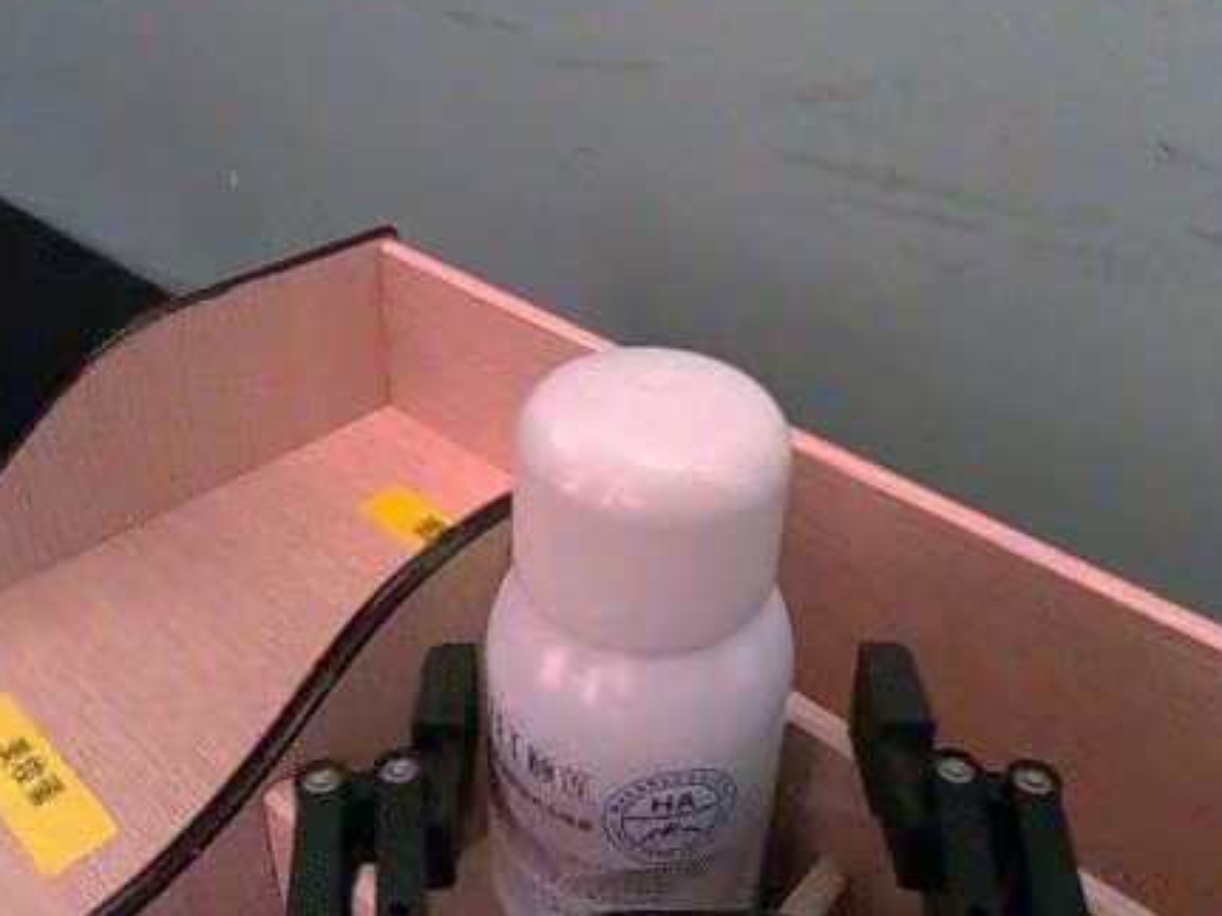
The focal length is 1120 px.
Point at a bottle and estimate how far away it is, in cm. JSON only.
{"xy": [639, 639], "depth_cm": 13.8}
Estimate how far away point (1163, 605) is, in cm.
19.2
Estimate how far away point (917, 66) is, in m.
0.281
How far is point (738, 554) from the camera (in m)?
0.135
